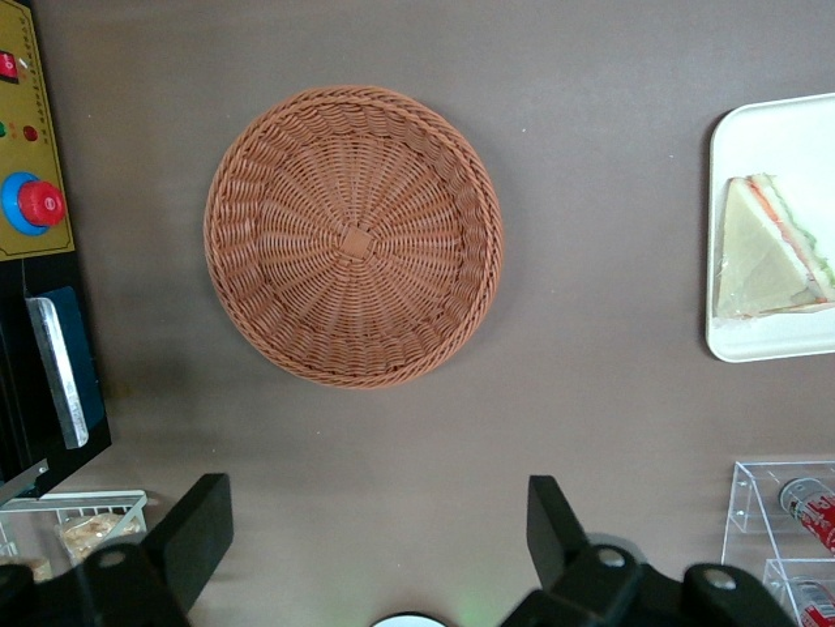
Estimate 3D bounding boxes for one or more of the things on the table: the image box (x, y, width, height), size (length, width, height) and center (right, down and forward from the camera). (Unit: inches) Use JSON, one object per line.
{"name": "brown wicker basket", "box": [205, 86, 297, 302], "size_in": [11.2, 11.1, 2.2], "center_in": [-2.5, -2.7, 20.3]}

